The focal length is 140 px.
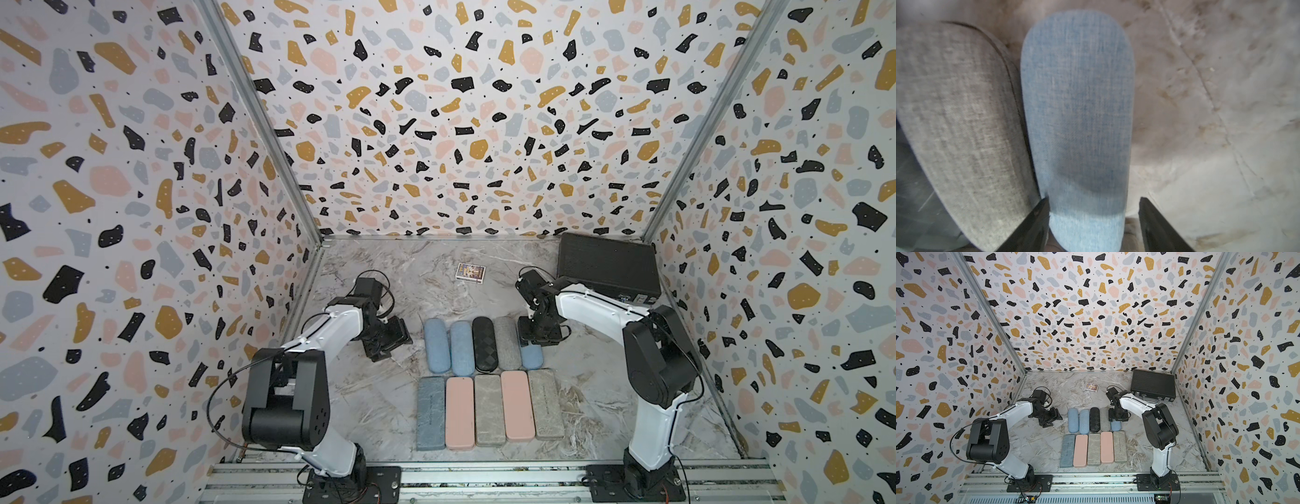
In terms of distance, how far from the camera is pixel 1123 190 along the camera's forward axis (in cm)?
8.1

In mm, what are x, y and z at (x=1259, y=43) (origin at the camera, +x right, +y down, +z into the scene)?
(96, -44, 83)

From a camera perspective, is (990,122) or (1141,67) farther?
(1141,67)

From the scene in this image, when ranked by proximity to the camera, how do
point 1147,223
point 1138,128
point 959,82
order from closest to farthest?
point 959,82 < point 1147,223 < point 1138,128

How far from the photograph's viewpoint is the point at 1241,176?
0.117m

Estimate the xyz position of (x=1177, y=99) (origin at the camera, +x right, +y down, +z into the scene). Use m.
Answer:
(0.055, -0.016, 0.096)

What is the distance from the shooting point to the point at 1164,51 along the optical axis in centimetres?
8.6

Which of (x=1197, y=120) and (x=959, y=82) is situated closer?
(x=959, y=82)

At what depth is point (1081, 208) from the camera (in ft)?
0.284

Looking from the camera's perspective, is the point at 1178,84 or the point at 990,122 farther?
the point at 1178,84

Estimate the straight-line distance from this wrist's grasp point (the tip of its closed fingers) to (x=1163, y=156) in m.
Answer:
0.062

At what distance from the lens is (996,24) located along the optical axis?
8.3cm

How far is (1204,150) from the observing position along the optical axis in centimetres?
10.9

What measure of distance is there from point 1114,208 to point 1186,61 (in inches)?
3.69

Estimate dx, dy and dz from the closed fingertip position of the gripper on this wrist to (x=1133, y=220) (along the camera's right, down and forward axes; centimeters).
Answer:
(3.6, 3.6, 4.4)

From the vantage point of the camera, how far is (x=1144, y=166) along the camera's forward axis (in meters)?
0.116

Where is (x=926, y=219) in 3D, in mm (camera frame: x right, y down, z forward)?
(-113, 59, 95)

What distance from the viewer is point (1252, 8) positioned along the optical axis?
77mm

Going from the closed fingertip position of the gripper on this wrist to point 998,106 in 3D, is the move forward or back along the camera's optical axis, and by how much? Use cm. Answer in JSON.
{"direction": "back", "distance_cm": 2.7}

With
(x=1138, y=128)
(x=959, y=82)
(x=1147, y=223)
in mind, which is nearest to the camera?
(x=959, y=82)

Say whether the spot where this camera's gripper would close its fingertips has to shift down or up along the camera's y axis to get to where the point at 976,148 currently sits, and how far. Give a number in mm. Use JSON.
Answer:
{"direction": "up", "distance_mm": 40}

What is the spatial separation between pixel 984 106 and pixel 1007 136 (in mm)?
17

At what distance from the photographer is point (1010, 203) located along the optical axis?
83 millimetres

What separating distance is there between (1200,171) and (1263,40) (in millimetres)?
88

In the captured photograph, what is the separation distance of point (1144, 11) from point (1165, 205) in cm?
14.3

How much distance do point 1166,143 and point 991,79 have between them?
0.115 m
